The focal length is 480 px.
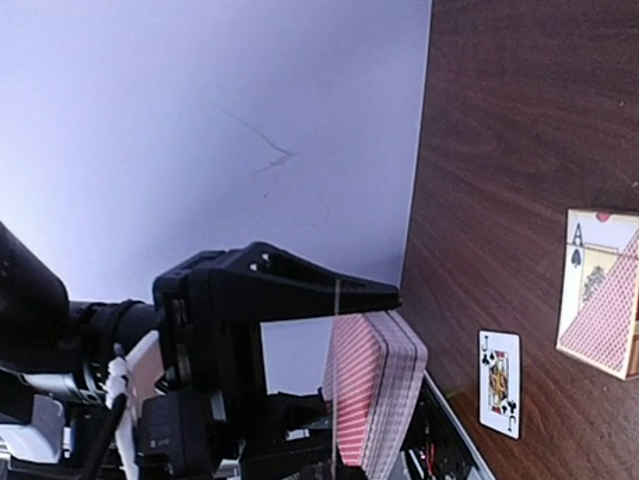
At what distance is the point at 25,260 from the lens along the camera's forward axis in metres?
0.18

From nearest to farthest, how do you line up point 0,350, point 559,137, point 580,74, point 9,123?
1. point 0,350
2. point 580,74
3. point 559,137
4. point 9,123

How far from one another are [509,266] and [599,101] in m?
0.16

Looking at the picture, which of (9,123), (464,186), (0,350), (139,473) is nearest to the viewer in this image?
(139,473)

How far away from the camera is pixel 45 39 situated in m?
0.48

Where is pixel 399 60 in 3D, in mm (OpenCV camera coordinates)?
(97, -219, 547)

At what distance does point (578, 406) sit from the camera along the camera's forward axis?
0.912 ft

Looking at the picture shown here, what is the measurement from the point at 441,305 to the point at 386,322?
0.33 meters

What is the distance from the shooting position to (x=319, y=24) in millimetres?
521

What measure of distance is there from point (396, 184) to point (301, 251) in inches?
6.11

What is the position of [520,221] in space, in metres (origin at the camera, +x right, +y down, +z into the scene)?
(0.159, -0.014, 0.352)

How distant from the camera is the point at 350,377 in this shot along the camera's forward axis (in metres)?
0.20

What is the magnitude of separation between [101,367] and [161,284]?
61 mm

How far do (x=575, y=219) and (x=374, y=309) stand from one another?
0.506 ft

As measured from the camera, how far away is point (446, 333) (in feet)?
1.58

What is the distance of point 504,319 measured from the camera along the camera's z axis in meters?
0.38

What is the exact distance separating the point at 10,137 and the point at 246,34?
334 millimetres

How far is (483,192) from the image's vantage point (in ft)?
1.34

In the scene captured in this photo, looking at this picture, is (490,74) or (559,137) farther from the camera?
(490,74)

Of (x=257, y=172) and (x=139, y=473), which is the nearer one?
(x=139, y=473)

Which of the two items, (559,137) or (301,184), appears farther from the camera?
(301,184)

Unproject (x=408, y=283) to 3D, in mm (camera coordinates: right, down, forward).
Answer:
(111, 54, 583)

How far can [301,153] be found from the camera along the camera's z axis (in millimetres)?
585
